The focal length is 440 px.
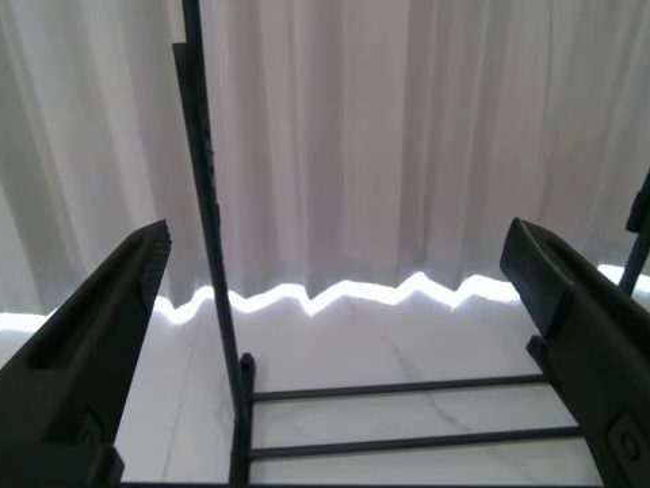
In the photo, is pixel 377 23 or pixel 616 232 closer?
pixel 377 23

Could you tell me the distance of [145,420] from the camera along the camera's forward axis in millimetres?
905

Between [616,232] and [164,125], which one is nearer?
[164,125]

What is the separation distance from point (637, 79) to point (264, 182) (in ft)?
3.07

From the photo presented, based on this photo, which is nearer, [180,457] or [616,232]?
[180,457]

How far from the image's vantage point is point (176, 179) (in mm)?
1122

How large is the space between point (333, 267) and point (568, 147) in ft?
2.29

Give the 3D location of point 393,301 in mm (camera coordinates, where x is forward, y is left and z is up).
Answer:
(1265, -194, -164)

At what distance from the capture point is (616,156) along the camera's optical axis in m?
1.18

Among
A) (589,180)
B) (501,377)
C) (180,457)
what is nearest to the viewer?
(180,457)

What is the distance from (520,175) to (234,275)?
0.83 meters

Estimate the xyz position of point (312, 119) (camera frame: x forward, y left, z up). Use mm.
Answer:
(1076, 31, 301)

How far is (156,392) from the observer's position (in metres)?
0.97

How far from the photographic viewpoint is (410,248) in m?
1.30

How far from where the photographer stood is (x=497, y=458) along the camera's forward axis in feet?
2.83

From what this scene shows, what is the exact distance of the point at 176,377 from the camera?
100.6 cm

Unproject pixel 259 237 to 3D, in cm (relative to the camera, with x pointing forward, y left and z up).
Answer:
(124.1, 18.5, 1.6)

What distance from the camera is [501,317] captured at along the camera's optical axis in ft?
4.00

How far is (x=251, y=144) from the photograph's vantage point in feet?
3.62

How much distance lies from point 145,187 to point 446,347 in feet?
2.84

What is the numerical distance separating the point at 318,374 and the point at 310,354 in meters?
0.07

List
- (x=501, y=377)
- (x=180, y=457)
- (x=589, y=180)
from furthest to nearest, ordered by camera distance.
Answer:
(x=589, y=180)
(x=501, y=377)
(x=180, y=457)

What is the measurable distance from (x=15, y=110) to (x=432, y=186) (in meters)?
1.07
